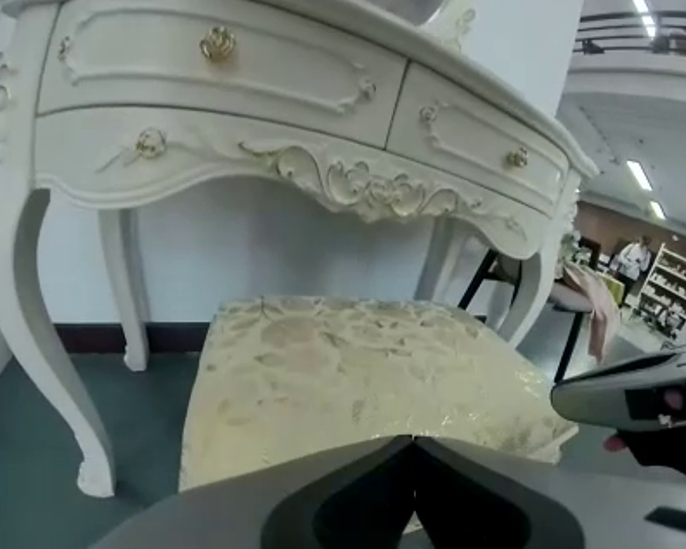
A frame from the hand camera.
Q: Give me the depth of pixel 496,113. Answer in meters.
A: 0.300 m
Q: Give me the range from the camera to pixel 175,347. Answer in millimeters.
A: 706 mm
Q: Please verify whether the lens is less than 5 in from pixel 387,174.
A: no
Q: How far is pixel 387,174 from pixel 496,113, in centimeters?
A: 18.9 cm
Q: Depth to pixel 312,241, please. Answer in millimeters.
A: 742 mm
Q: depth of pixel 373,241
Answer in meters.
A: 0.800 m
